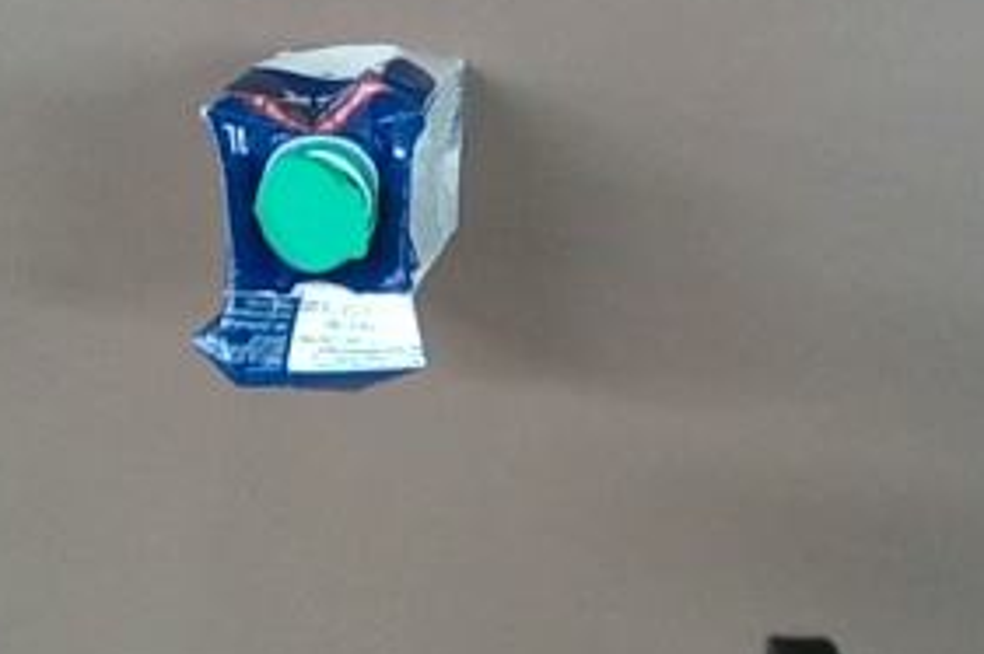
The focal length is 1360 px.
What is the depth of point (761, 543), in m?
0.563
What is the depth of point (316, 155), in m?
0.346
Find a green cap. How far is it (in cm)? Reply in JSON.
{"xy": [313, 197], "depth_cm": 34.5}
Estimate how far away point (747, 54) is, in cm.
53.2
